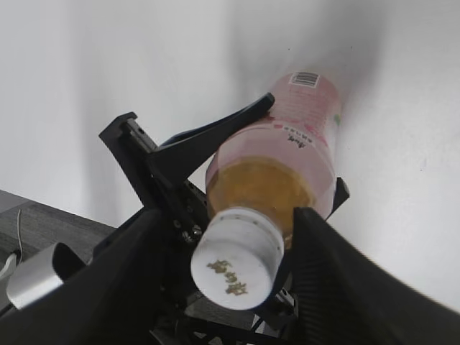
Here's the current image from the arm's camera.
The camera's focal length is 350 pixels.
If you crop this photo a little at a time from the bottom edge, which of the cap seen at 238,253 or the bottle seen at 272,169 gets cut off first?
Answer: The cap.
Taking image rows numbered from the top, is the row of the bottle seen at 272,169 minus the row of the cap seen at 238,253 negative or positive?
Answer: Negative.
